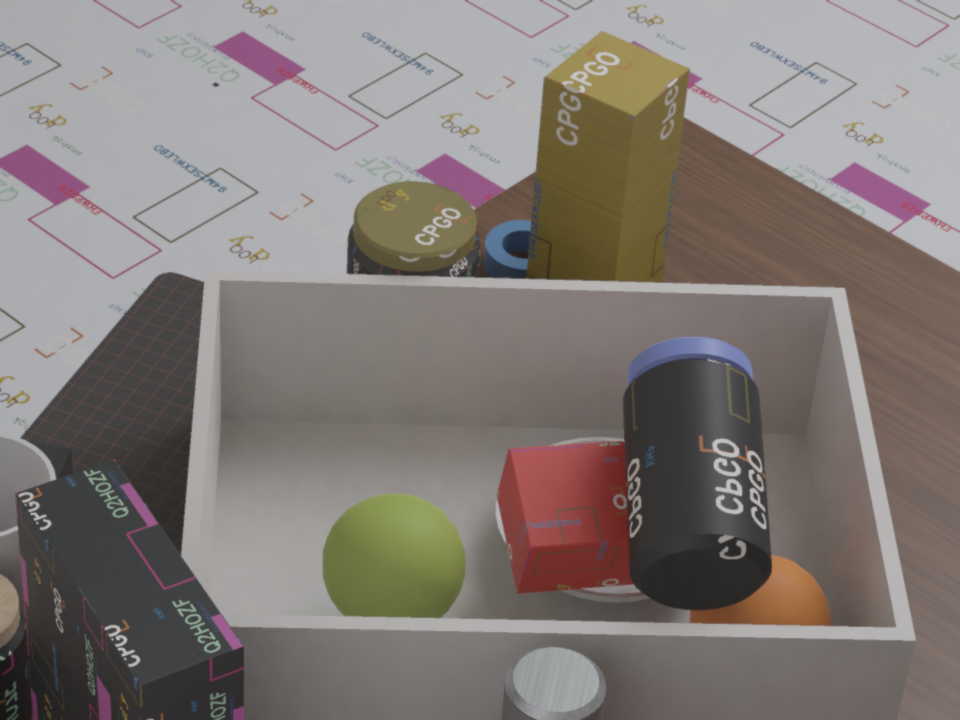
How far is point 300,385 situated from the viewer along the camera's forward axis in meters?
1.69

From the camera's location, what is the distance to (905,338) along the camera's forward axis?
1.81m

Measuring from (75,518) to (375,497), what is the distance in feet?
0.75

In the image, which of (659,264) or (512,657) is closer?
(512,657)

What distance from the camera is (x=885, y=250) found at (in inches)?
74.23

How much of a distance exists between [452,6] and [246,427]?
1588 mm

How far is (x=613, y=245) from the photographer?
1.72 metres

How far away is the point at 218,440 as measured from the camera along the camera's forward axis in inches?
65.96

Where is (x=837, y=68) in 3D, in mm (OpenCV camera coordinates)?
(428, -349, 3161)

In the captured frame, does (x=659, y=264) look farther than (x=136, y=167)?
No

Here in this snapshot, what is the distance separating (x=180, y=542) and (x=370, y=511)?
170 mm

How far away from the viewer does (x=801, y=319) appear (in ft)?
5.46

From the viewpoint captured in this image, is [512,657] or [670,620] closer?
[512,657]

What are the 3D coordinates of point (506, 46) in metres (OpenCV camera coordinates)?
(0.032, -0.375, 3.156)

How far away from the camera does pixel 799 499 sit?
1.68 metres

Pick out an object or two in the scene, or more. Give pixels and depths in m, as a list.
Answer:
- jar (695, 475): 1.452 m

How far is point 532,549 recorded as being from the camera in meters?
1.50

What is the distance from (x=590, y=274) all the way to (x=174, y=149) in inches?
51.10
